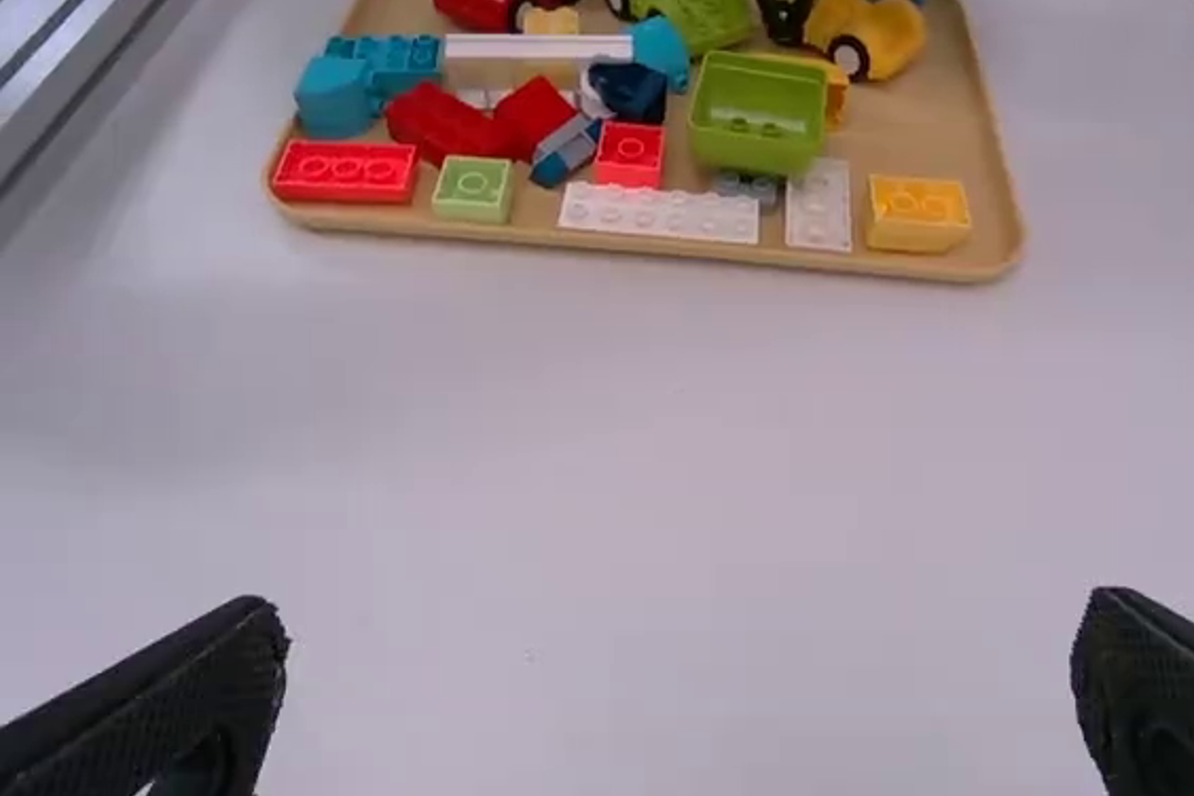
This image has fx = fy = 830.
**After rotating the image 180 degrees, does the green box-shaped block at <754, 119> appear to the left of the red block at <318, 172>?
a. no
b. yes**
b

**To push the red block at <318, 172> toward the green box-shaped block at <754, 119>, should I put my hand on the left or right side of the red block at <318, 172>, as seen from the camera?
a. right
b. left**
b

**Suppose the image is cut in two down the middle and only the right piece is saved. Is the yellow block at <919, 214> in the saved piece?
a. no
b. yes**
b

